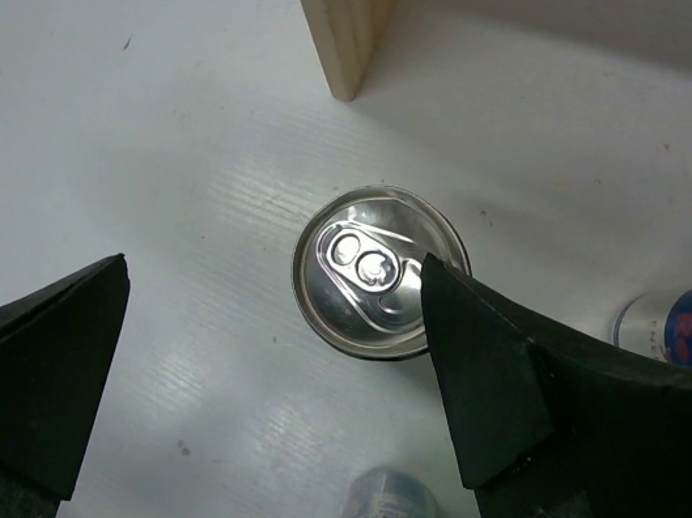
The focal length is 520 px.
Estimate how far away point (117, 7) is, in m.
0.390
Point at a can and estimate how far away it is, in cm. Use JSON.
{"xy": [363, 249], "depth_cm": 16.2}
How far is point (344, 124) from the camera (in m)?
0.326
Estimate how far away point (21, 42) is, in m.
0.403
